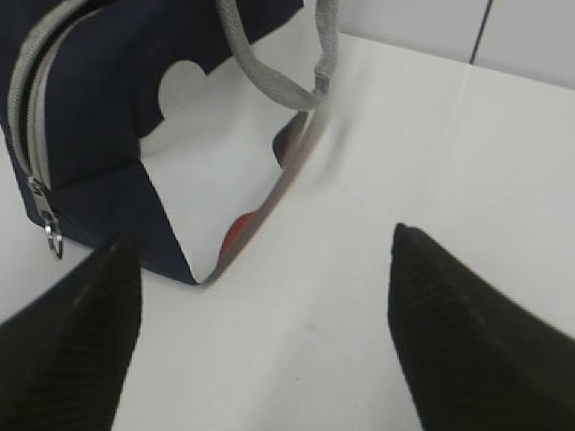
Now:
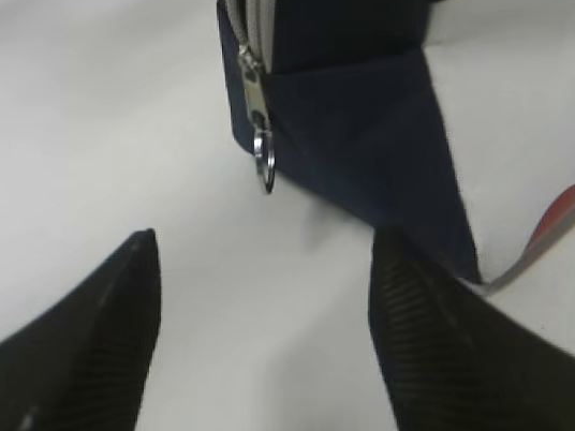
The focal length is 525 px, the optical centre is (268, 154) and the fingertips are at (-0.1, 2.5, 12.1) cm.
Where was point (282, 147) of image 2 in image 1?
[66, 225]
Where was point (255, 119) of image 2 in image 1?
[44, 215]
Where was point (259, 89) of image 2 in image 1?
[44, 199]
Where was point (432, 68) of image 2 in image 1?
[148, 169]
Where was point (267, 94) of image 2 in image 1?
[50, 200]
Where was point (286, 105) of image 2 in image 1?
[64, 204]
